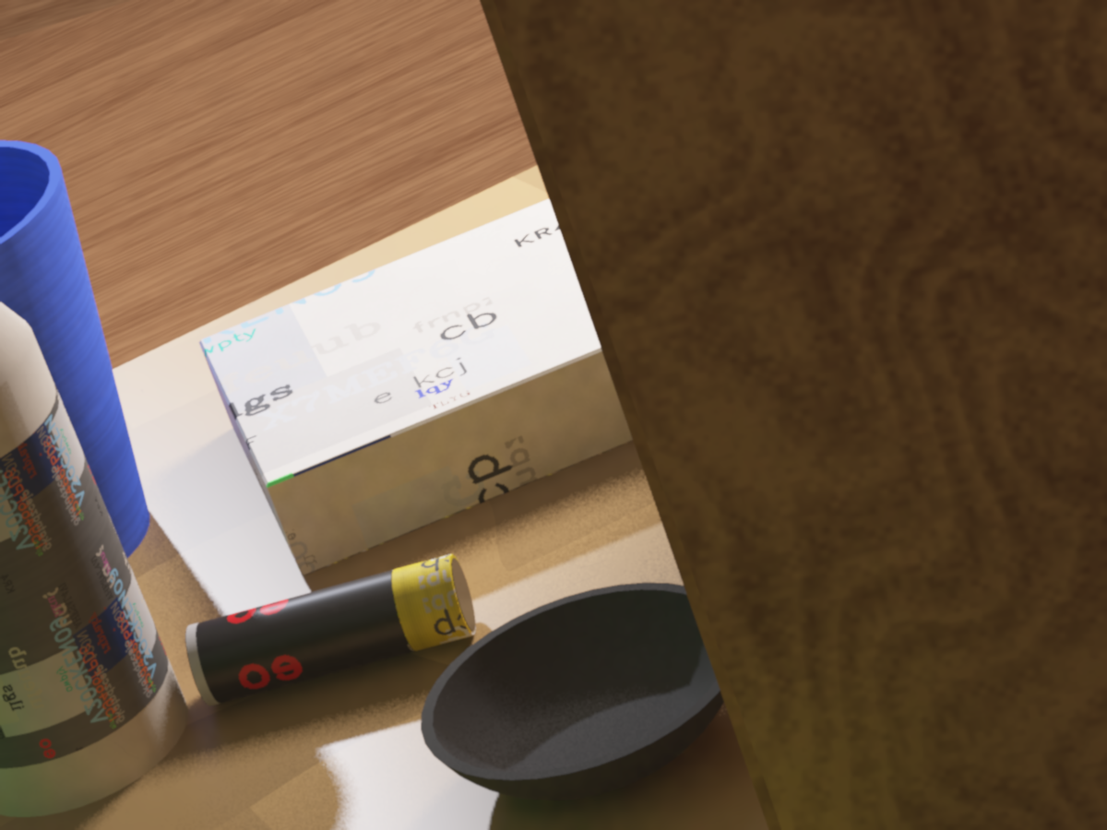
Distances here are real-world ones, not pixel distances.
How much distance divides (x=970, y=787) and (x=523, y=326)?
33.2 cm

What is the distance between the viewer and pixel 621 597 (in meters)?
1.082

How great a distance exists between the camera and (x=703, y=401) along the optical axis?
85.5cm

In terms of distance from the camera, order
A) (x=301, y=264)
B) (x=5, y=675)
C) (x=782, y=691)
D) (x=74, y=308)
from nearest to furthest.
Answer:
(x=782, y=691), (x=5, y=675), (x=74, y=308), (x=301, y=264)

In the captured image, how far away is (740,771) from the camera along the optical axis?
1.035 meters

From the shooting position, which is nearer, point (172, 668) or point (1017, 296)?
point (1017, 296)

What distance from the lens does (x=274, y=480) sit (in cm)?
116.7

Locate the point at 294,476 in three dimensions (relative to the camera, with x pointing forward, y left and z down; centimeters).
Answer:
(116.7, 6.7, 1.6)

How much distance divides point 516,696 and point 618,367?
23.4 centimetres

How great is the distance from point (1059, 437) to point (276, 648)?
1.036ft

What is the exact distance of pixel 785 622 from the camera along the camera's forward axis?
878 millimetres

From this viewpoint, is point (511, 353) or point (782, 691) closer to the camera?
point (782, 691)

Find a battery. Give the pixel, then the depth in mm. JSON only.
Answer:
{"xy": [330, 630], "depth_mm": 1118}

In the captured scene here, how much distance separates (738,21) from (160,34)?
308.2 cm

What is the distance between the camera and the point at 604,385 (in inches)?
46.40

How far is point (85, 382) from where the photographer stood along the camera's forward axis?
119.4 centimetres

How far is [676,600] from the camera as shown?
42.26 inches

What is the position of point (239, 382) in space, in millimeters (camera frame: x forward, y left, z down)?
(1223, 85, -9)
